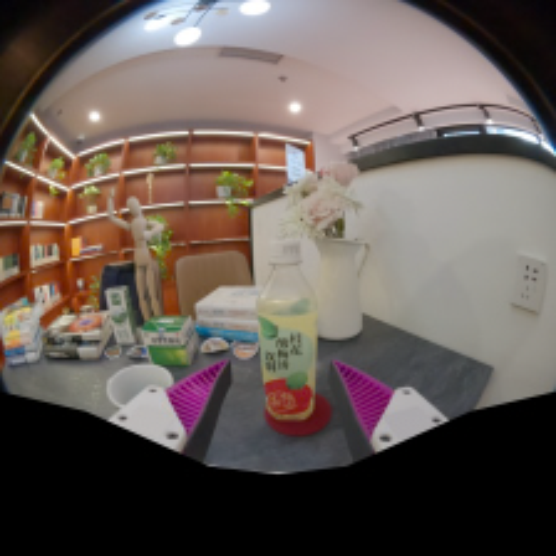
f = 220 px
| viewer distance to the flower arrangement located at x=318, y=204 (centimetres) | 36 |
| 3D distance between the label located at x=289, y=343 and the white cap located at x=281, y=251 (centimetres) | 8 |
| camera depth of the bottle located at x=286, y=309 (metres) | 0.18 |
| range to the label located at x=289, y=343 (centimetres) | 18 |
